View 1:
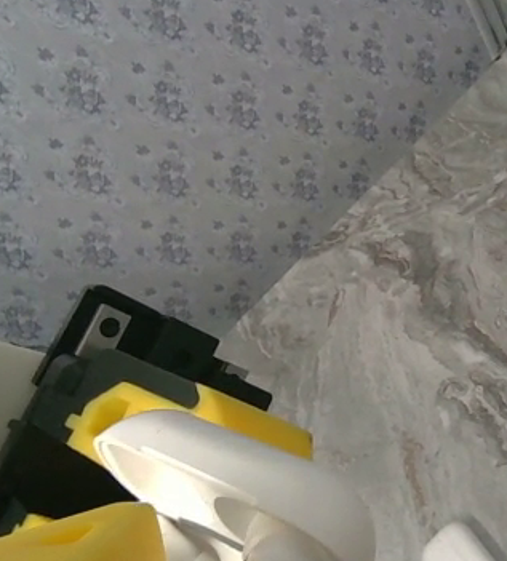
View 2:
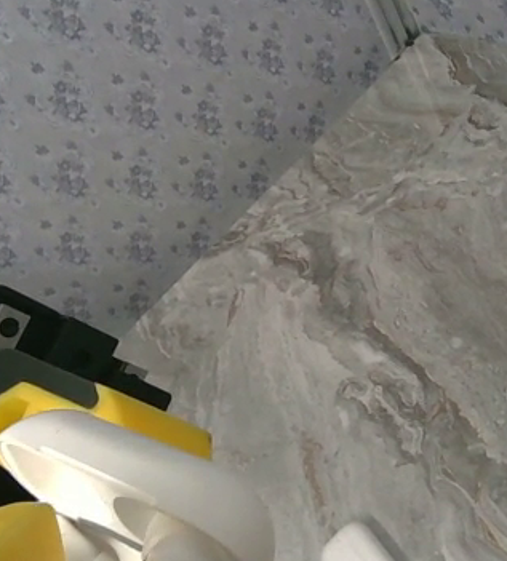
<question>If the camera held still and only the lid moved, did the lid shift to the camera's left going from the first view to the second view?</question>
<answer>Yes.</answer>
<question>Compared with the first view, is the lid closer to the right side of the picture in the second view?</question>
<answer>No.</answer>
